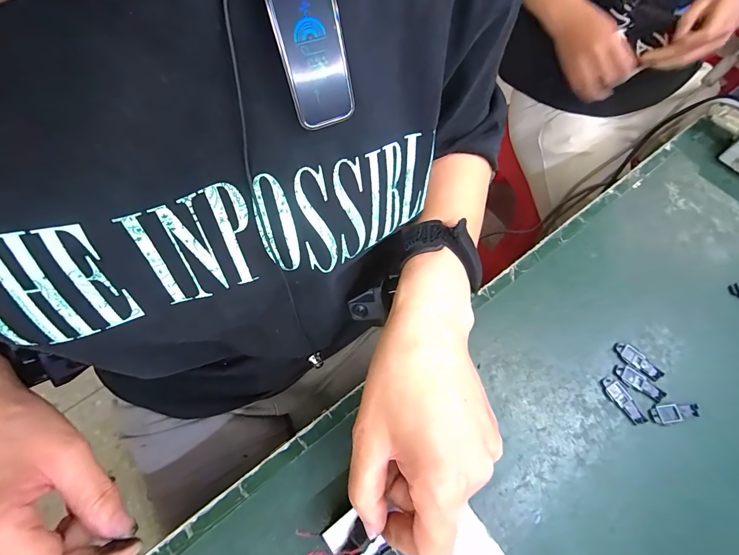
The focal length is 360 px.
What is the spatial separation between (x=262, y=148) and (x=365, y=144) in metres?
0.05

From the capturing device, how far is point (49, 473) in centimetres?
20.7

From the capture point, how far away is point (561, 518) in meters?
0.26

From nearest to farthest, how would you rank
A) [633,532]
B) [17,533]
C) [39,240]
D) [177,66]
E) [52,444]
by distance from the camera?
1. [177,66]
2. [39,240]
3. [17,533]
4. [52,444]
5. [633,532]

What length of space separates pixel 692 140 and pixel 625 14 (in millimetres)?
285

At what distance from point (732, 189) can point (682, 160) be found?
56mm

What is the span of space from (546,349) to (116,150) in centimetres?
32.2

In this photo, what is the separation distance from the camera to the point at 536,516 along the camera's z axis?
0.26 metres

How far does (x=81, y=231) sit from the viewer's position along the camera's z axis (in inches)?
6.18

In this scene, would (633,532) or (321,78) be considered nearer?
(321,78)

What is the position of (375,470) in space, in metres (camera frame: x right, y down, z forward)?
(0.003, 0.102, 0.193)

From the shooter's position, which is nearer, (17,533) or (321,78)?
(321,78)

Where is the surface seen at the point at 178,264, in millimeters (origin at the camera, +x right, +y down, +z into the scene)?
(-98, -7, 187)

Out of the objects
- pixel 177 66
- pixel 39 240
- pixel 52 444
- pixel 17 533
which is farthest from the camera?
pixel 52 444

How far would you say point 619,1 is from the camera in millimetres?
559

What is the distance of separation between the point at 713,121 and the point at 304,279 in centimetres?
51.0

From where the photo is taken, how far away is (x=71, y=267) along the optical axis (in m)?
0.16

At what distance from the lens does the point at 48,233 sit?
0.15 m

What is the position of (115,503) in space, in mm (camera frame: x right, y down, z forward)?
(-153, 136, 219)

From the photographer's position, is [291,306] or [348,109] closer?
[348,109]

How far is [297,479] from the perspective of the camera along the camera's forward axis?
0.861 feet

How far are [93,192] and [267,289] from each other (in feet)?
0.32

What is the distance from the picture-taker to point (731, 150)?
1.264 feet
